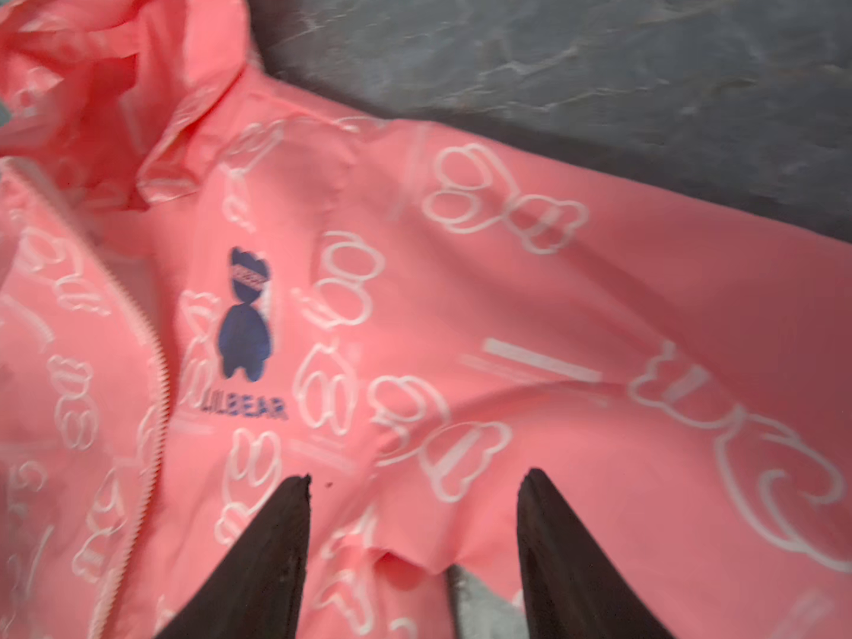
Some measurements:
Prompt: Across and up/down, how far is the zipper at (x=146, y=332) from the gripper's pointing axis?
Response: It's 17.5 cm to the left and 5.7 cm down.

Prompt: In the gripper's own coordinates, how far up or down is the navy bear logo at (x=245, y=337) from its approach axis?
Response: You'd move 3.6 cm down.

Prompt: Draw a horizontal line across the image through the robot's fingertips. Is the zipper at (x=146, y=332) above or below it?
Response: In the image, the zipper at (x=146, y=332) is above the robot's fingertips.

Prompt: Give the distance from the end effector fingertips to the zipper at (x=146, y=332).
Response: My estimate: 24.2 cm.

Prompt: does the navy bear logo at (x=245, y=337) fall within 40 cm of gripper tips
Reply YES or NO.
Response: YES

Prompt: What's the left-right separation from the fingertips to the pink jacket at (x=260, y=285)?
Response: That's 8.0 cm to the left.

